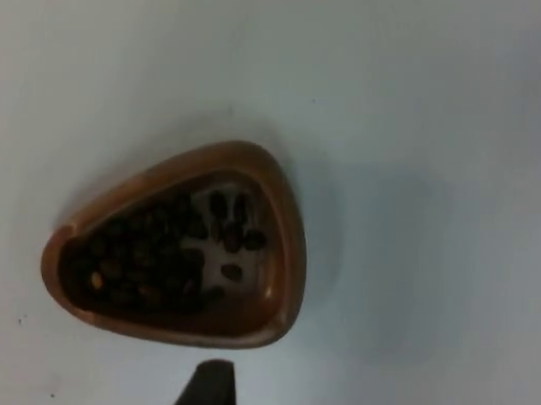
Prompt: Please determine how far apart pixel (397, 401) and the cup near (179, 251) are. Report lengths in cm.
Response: 10.7 centimetres

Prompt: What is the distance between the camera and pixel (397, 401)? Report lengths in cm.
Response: 25.6 centimetres

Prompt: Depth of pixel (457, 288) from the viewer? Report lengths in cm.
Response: 25.3 centimetres

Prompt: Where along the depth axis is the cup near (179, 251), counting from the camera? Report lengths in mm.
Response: 244 millimetres

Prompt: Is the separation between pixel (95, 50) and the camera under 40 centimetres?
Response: yep

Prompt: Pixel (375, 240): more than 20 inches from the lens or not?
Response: nope

